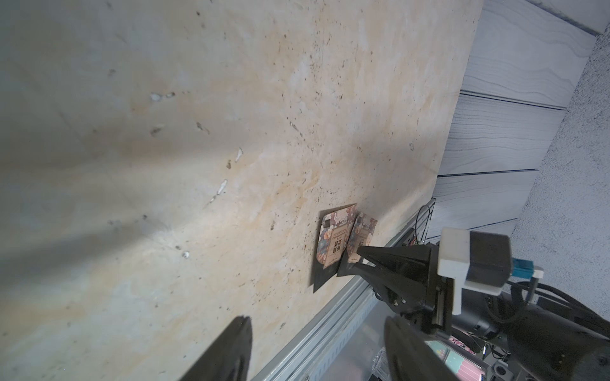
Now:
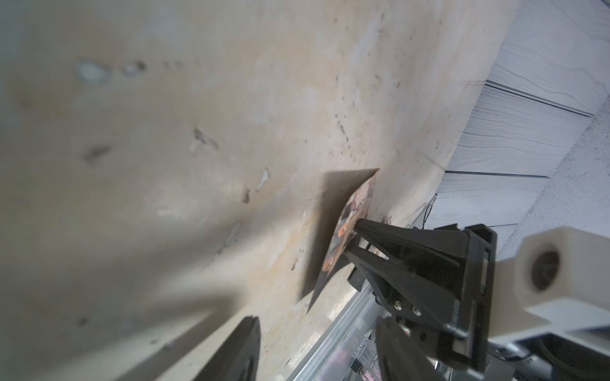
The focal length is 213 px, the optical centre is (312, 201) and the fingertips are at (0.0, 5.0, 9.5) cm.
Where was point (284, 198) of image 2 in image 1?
[256, 170]
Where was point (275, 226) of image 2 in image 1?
[252, 190]
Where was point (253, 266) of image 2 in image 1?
[238, 215]
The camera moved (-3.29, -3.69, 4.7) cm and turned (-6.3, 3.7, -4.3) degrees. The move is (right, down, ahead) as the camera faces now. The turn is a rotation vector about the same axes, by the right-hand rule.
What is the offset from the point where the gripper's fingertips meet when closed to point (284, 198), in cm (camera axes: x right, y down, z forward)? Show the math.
In image 1: (256, 170)
Lens distortion: small
With the camera's turn undone = (256, 170) rotated by (6.3, -3.7, 4.3) degrees = (243, 140)
Shift in y = 140 - 198 = -58 px
Pixels from centre = 140 - 201 = -61 px
Depth = (focal length · move down - pixels from centre · move ahead) / shift = (213 · (-3.69) - (-61) · 4.7) / (-58) = (-785.97 - (-286.7)) / (-58) = -499.27 / (-58) = 8.6 cm
Right of the camera = (x - centre x) · depth / focal length = (284 - 312) · 8.6 / 213 = -1.1 cm
Down from the camera = (y - centre y) · depth / focal length = (198 - 201) · 8.6 / 213 = -0.1 cm
Offset = (right, down, depth) - fingertips = (-1.1, -0.1, 8.6) - (0.0, 5.0, 9.5) = (-1.1, -5.1, -0.9) cm
Between the fingers? no
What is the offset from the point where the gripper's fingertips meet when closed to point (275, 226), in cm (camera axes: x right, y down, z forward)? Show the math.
In image 1: (252, 190)
Lens distortion: small
With the camera's turn undone = (252, 190) rotated by (6.3, -3.7, 4.3) degrees = (238, 161)
Shift in y = 161 - 226 = -65 px
Pixels from centre = 161 - 201 = -40 px
Depth = (focal length · move down - pixels from centre · move ahead) / shift = (213 · (-3.69) - (-40) · 4.7) / (-65) = (-785.97 - (-188)) / (-65) = -597.97 / (-65) = 9.2 cm
Right of the camera = (x - centre x) · depth / focal length = (275 - 312) · 9.2 / 213 = -1.6 cm
Down from the camera = (y - centre y) · depth / focal length = (226 - 201) · 9.2 / 213 = 1.1 cm
Offset = (right, down, depth) - fingertips = (-1.6, 1.1, 9.2) - (0.0, 5.0, 9.5) = (-1.6, -3.9, -0.3) cm
Between the fingers? no
